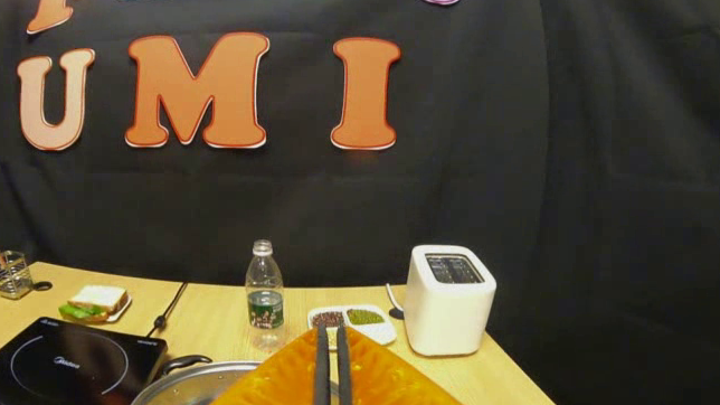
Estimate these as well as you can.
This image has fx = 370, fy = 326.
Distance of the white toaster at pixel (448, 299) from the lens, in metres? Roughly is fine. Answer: ~0.51 m
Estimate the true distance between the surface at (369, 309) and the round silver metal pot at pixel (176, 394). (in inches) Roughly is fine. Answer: ~17 in
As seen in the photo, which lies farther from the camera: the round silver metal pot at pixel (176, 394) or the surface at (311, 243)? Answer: the surface at (311, 243)
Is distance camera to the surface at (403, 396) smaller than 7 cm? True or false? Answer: false
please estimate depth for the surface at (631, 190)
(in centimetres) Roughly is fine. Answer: ~66 cm
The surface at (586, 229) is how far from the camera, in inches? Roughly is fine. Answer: ~31 in
